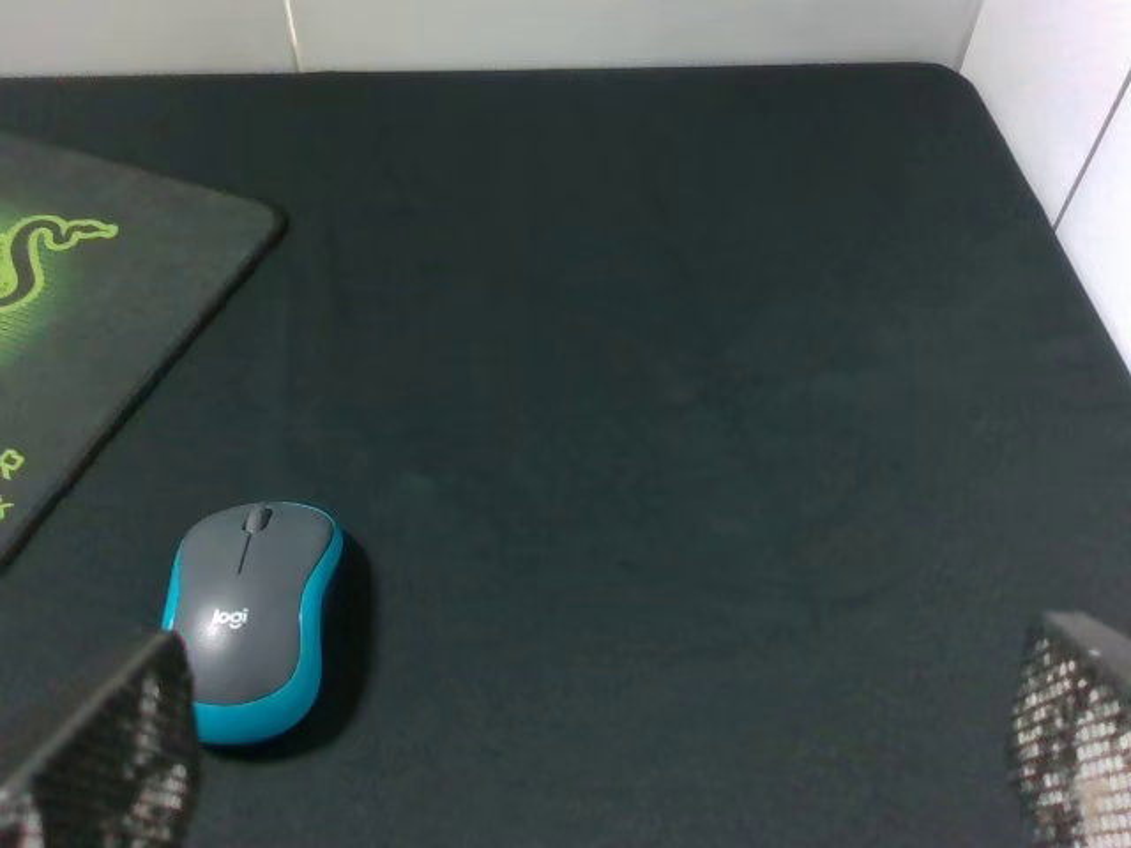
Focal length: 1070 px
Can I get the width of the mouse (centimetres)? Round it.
~5 centimetres
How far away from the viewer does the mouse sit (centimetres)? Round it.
~38 centimetres
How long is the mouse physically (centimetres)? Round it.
~9 centimetres
